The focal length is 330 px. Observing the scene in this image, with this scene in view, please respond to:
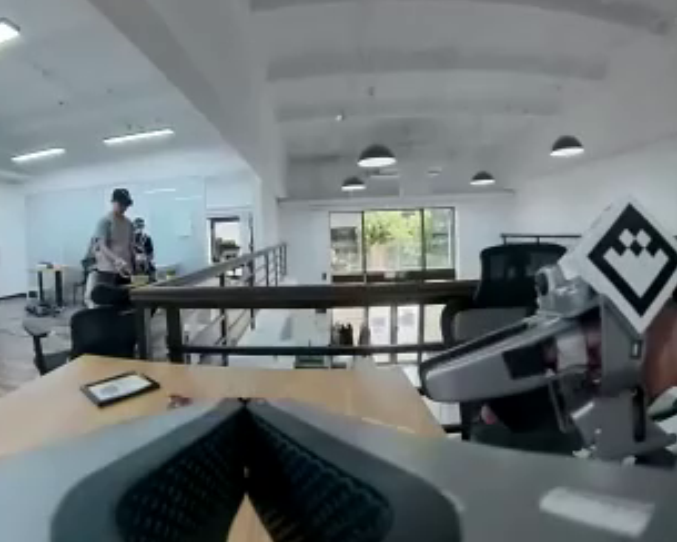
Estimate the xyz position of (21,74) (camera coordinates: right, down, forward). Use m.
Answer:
(-4.282, -2.778, 2.836)

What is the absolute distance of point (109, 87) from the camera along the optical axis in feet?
13.346

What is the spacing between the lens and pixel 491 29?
12.971 ft

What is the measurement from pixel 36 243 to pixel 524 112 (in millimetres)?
10310

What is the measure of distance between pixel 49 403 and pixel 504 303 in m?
1.361

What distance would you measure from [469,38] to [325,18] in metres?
2.148

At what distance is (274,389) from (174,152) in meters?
6.114

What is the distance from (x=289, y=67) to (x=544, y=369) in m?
5.294

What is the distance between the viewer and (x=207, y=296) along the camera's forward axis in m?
1.189

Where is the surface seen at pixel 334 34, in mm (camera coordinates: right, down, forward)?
(82, -3045, 3803)

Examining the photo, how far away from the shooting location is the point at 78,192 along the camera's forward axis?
5193mm

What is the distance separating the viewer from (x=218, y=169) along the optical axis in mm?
5823

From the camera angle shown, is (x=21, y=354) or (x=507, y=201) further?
(x=507, y=201)

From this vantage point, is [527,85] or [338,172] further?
[338,172]

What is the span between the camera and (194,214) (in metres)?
5.747

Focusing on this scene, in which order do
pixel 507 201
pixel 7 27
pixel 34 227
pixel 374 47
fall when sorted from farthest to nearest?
pixel 507 201 > pixel 34 227 > pixel 374 47 > pixel 7 27

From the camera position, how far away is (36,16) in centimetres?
202.7

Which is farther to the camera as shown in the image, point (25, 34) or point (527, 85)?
point (527, 85)

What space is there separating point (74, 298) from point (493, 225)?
355.47 inches

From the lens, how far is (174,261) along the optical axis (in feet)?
18.707

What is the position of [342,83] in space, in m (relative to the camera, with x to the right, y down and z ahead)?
(0.182, -3.001, 4.994)

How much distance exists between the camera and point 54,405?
0.690m

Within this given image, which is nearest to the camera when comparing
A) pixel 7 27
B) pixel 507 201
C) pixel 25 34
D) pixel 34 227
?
pixel 7 27
